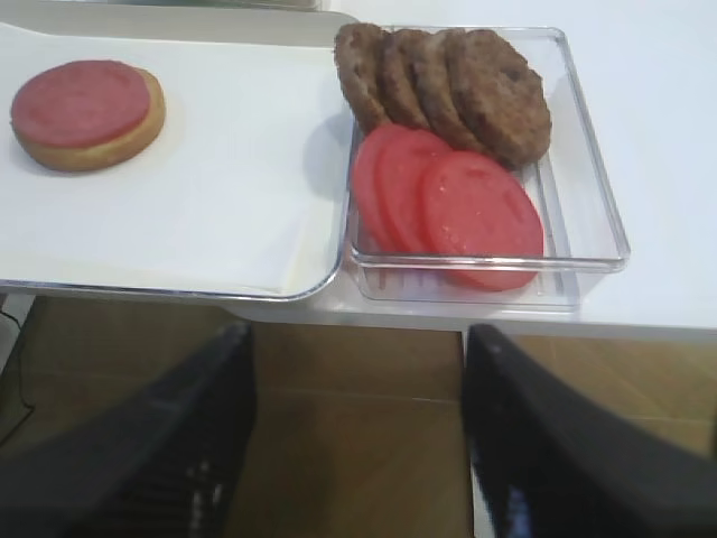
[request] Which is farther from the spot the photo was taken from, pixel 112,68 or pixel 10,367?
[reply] Pixel 10,367.
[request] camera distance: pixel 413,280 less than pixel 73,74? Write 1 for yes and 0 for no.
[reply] 1
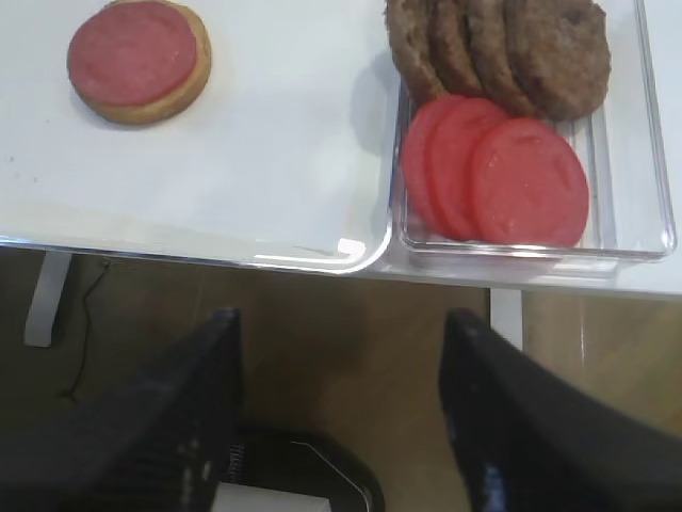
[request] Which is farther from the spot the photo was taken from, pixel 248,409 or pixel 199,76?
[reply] Pixel 248,409.
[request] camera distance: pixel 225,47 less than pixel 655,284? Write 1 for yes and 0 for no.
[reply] 0
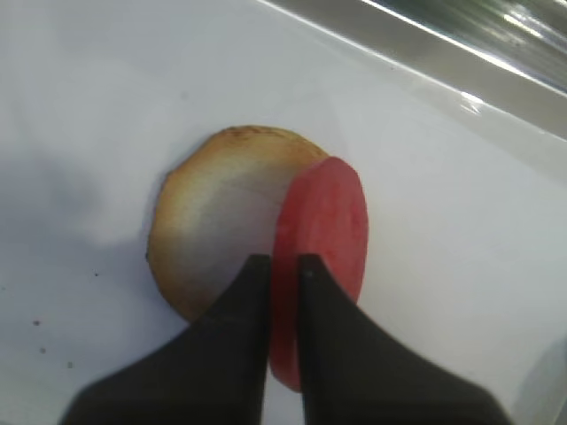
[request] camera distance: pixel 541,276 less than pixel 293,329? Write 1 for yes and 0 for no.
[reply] 0
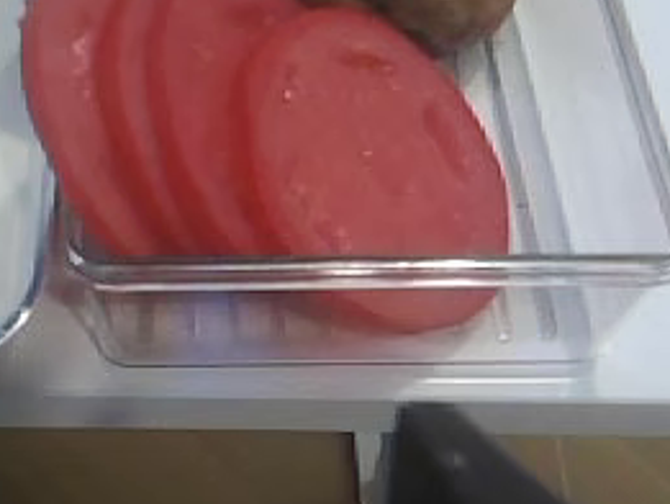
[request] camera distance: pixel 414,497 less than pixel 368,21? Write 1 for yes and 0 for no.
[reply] 1
